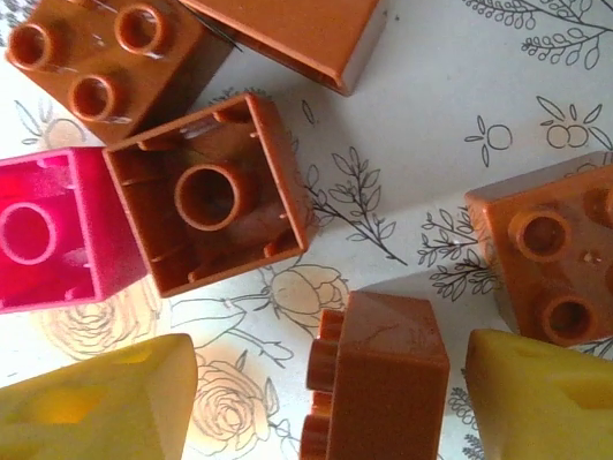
Question: does the gripper need to shift left to line up with the hollow-up pink brick at pixel <35, 241>
Answer: Yes.

Question: remaining fingertip advance to the hollow-up pink brick at pixel <35, 241>? Use a full sentence.
Answer: Ignoring sideways offset, the hollow-up pink brick at pixel <35, 241> is ahead of the fingertips along the gripper's pointing direction by 1.3 cm.

Question: What's the lateral misalignment of the orange brick at pixel <375, 368> relative to the jaws? Use a full sentence.
Answer: I need to move sideways to line up with the orange brick at pixel <375, 368>, and the move is 0.7 cm to the right.

Question: Which direction along the image's vertical axis must the gripper shift to point at the hollow-up pink brick at pixel <35, 241>? Use a full sentence.
Answer: In image space, the end effector points at the hollow-up pink brick at pixel <35, 241> after moving up.

Question: From this vantage point, how far off is the orange brick at pixel <375, 368>? Use a full sentence.
Answer: The depth of the orange brick at pixel <375, 368> is 7.6 cm.

